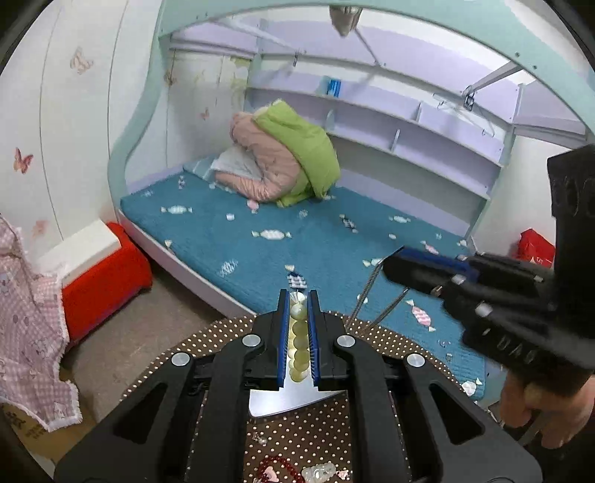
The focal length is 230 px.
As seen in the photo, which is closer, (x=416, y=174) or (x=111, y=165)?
(x=111, y=165)

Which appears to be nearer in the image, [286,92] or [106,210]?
[106,210]

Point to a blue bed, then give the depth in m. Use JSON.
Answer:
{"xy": [316, 242], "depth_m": 1.034}

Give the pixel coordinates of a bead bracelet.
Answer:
[299, 346]

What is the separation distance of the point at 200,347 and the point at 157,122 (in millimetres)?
1301

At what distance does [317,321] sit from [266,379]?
0.111 feet

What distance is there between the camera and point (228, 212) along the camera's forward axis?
3.596ft

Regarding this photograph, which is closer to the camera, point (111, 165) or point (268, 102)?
point (111, 165)

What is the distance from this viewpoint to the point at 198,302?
3.645 feet

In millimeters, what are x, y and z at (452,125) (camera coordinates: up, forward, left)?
(711, 1047, -961)

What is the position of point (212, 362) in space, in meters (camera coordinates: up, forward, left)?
(-0.045, 0.071, 0.032)

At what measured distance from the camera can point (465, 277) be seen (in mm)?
97

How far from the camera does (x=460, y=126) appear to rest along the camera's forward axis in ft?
3.354

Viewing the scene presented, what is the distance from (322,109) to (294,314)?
1.575 metres

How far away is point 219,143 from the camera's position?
61.71 inches

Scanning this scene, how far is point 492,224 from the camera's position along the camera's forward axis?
108.7cm

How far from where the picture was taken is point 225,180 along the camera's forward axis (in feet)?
4.121

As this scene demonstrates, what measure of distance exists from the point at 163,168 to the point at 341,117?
1.210 m

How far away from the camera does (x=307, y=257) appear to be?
3.074 ft
